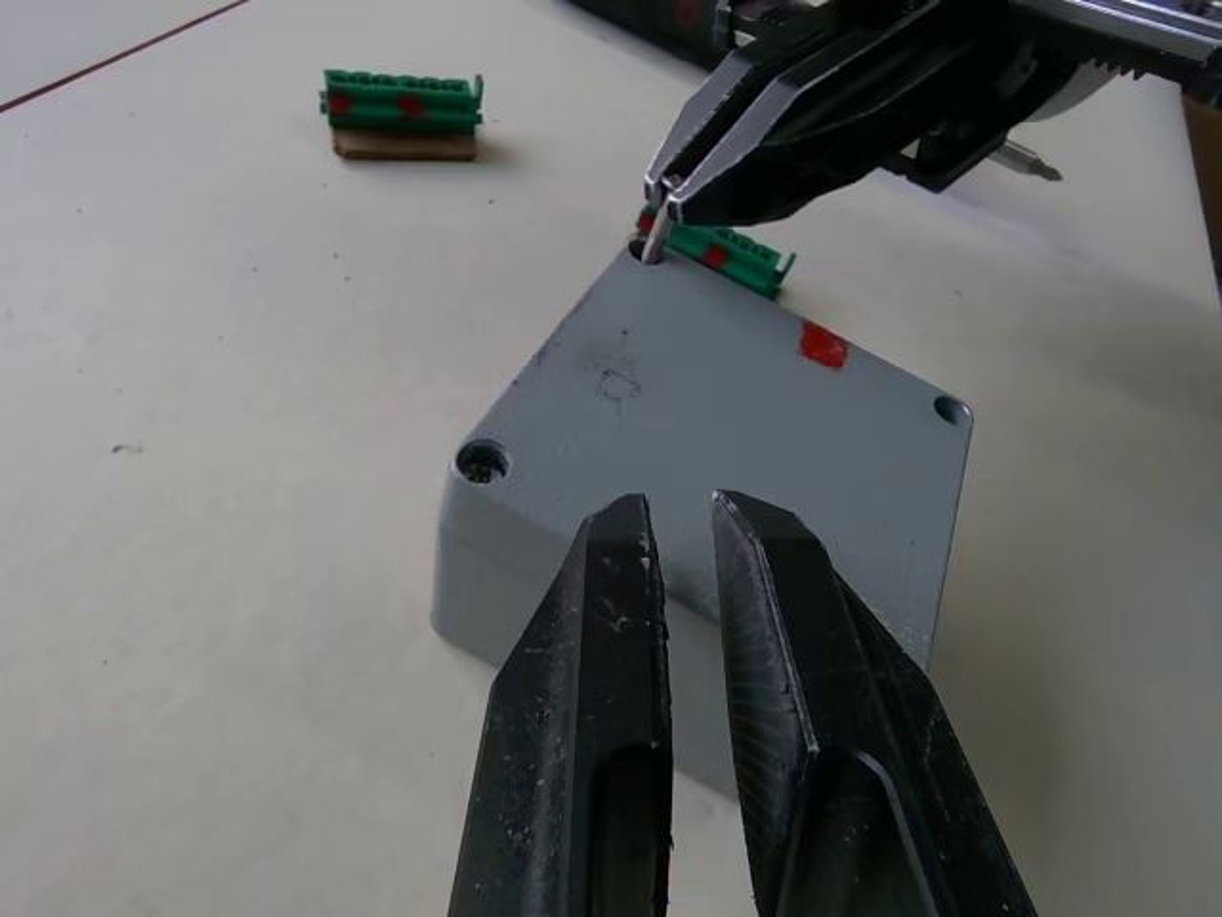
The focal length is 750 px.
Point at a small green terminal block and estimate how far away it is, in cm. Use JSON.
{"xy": [384, 104], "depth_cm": 22.7}
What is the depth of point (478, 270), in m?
0.216
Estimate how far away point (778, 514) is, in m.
0.092
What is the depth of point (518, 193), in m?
0.241
